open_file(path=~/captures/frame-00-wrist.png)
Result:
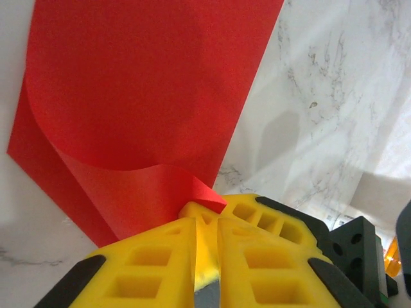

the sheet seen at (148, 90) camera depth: 0.093 meters
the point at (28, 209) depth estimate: 0.077 meters
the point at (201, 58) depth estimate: 0.107 meters
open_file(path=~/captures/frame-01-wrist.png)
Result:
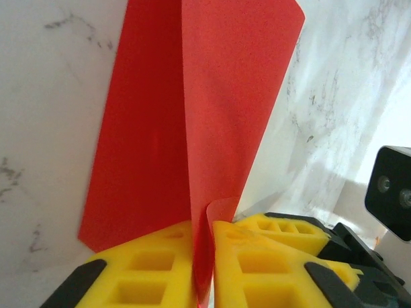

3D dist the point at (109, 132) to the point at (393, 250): 0.162 meters
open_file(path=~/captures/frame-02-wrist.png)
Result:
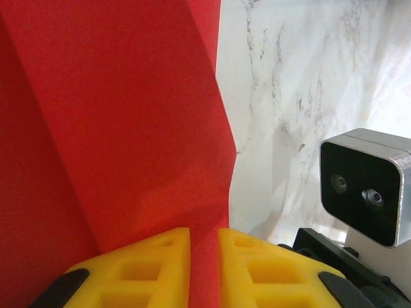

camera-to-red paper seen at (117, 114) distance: 0.063 meters
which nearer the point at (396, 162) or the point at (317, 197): the point at (396, 162)
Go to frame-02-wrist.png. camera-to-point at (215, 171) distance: 0.100 meters
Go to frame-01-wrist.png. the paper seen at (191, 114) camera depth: 0.086 meters
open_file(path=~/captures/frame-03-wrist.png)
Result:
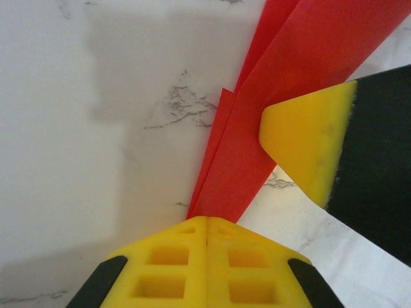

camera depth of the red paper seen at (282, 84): 0.099 meters
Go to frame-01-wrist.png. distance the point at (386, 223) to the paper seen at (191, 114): 0.134 meters
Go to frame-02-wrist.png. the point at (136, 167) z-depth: 0.071 meters
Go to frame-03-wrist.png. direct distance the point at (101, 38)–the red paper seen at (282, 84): 0.067 meters
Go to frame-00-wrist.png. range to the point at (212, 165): 0.137 meters
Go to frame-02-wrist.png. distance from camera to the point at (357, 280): 0.128 meters
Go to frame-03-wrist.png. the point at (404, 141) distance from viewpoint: 0.056 meters
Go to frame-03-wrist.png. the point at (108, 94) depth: 0.071 meters
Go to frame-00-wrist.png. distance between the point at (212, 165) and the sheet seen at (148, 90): 0.059 meters
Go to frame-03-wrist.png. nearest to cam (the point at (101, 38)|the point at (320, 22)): the point at (101, 38)
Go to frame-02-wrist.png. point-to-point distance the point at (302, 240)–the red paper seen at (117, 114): 0.140 meters
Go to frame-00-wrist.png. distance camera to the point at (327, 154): 0.293 meters
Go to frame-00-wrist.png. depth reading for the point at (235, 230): 0.079 meters
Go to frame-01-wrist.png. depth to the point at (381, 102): 0.596 meters
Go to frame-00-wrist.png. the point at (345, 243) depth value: 0.128 meters
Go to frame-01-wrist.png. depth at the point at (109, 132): 0.070 meters
